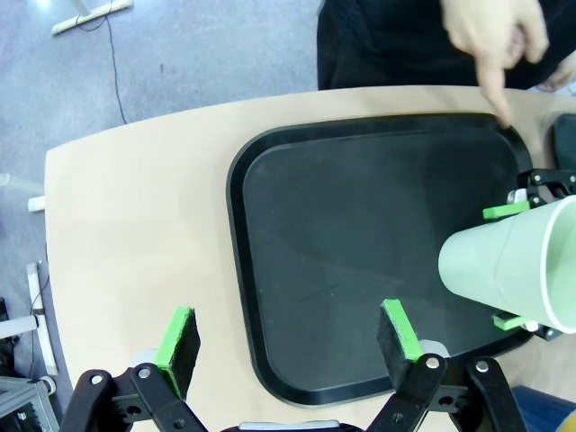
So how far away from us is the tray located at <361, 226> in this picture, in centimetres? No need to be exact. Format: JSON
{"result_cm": 30}
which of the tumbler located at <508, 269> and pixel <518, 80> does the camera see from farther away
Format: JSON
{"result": "pixel <518, 80>"}
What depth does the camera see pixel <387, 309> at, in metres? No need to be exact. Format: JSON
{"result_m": 0.12}
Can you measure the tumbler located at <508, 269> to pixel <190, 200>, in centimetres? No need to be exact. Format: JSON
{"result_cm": 27}
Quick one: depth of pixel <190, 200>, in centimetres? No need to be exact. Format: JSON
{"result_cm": 30}
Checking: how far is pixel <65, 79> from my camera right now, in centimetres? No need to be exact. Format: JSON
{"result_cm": 119}
